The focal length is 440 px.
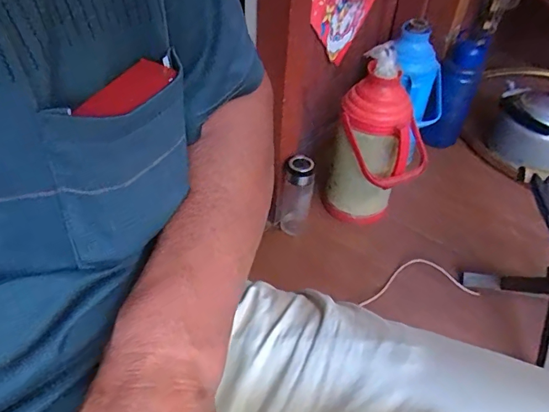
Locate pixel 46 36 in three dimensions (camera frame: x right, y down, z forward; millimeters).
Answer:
(-106, -79, 203)

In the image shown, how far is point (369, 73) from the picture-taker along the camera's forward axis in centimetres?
86.9

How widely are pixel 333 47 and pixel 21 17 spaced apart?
0.896 m

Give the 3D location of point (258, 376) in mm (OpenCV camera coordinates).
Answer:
(-13, 132, 340)

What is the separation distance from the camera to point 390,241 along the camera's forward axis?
1044mm

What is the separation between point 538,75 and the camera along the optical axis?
1755mm

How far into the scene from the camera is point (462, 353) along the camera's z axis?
1.042ft

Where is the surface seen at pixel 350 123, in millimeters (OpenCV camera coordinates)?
(157, -168, 898)

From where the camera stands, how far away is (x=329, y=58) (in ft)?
3.324

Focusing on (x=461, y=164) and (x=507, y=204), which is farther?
(x=461, y=164)

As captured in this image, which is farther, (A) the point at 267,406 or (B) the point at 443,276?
(B) the point at 443,276

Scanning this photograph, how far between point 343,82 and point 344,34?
18.5 cm

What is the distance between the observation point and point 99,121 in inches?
7.41

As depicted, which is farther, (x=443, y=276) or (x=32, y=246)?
(x=443, y=276)

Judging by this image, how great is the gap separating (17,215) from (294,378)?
8.71 inches

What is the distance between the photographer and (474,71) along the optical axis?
1.170 m

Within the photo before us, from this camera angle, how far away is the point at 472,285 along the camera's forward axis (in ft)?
3.099

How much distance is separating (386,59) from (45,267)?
2.523 feet

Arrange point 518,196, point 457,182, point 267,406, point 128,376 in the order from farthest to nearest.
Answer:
point 457,182 > point 518,196 > point 267,406 > point 128,376

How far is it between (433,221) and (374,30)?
57.4 centimetres

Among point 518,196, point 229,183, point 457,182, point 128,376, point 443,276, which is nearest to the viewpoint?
point 128,376

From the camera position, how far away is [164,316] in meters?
0.221

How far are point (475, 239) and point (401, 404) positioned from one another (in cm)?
99.9
